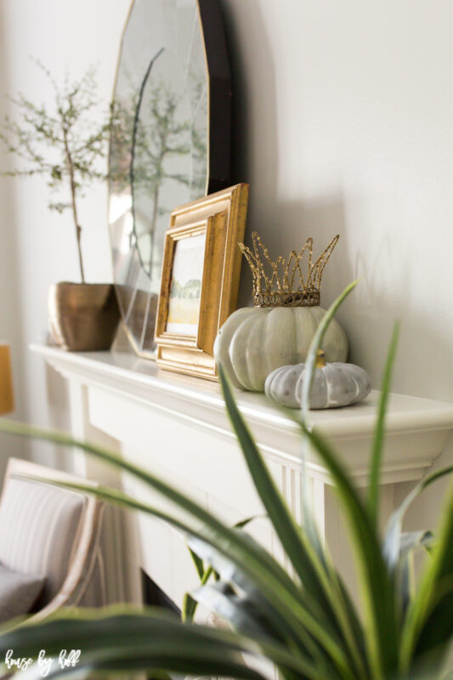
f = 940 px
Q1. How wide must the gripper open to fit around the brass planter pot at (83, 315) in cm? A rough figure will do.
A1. Around 20 centimeters

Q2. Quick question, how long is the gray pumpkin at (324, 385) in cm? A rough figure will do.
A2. Around 14 centimeters

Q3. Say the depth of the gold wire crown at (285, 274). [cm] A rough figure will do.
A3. Around 140 centimeters

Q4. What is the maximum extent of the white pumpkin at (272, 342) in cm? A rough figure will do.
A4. Around 19 centimeters

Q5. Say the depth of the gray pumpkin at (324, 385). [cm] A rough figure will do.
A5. Around 122 centimeters

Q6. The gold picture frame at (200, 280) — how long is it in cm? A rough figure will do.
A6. Around 32 centimeters

